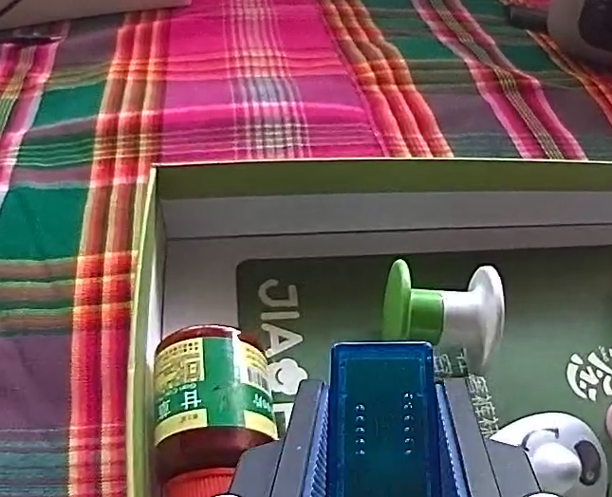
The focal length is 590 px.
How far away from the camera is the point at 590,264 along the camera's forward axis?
0.22m

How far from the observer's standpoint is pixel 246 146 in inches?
9.86

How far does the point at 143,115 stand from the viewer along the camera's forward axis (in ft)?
0.84

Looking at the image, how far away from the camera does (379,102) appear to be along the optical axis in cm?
28.2

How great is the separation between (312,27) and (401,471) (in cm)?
28.7

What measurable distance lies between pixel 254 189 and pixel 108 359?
7.5 cm

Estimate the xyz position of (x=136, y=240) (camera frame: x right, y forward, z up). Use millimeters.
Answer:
(-63, 210, 3)

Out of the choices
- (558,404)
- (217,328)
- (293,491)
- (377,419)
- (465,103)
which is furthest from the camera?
(465,103)

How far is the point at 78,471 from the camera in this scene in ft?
0.50

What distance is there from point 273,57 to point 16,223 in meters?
0.16

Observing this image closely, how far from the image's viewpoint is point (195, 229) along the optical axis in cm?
20.5

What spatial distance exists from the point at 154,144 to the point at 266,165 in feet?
0.26

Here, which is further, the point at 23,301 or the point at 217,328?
the point at 23,301

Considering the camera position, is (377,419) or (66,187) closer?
(377,419)

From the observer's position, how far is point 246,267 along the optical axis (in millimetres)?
203

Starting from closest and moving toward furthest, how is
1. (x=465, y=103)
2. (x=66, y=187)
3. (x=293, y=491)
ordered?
(x=293, y=491) → (x=66, y=187) → (x=465, y=103)

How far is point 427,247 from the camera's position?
21.6cm

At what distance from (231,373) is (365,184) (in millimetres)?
89

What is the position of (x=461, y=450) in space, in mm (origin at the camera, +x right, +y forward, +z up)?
(25, 91, -34)

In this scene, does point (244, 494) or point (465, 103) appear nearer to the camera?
point (244, 494)

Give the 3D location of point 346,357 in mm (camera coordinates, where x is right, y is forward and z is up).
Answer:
(8, 122, -23)

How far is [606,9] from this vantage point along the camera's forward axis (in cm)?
30.8

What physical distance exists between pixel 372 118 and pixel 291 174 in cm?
9.3
